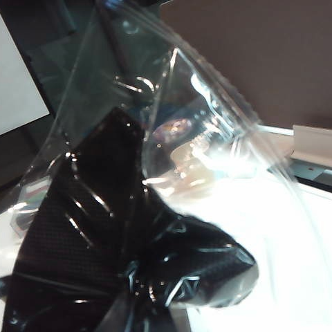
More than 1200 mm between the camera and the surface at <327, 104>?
No
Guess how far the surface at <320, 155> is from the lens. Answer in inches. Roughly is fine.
About 23 in
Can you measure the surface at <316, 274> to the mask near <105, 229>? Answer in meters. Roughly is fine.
About 0.36 m
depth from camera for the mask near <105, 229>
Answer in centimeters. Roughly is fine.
About 10 cm
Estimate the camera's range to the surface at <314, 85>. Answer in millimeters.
About 568 mm
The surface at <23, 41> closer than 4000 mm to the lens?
Yes
